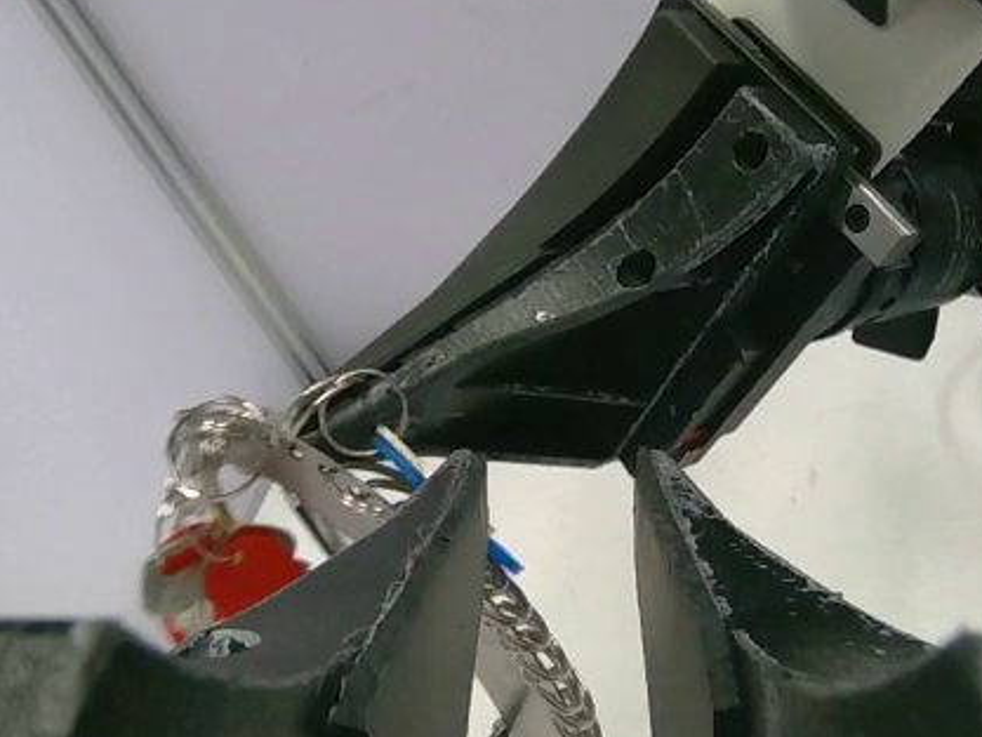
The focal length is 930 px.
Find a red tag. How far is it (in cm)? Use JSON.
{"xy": [257, 566], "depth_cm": 20.1}
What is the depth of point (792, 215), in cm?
18.9
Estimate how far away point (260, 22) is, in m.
0.787
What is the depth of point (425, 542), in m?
0.102
